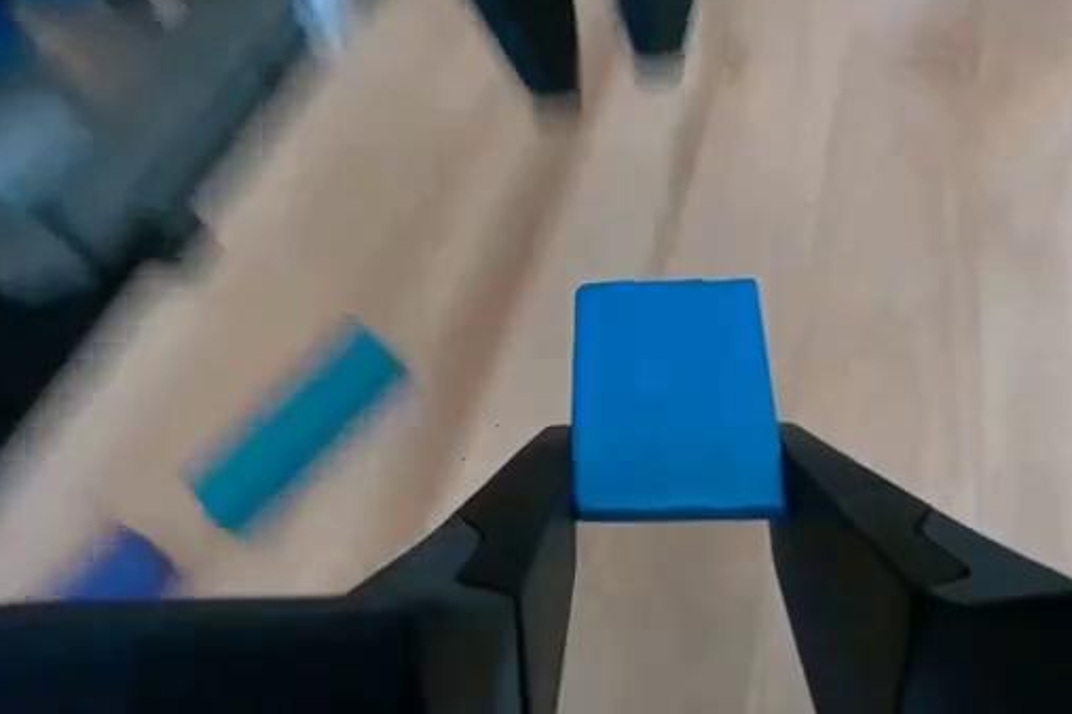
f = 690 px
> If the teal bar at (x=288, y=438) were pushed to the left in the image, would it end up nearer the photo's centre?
no
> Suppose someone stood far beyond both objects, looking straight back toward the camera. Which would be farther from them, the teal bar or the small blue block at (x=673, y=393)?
the small blue block
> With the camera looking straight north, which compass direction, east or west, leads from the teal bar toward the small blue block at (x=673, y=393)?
east
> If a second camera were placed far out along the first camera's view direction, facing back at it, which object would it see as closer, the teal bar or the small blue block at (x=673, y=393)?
the teal bar
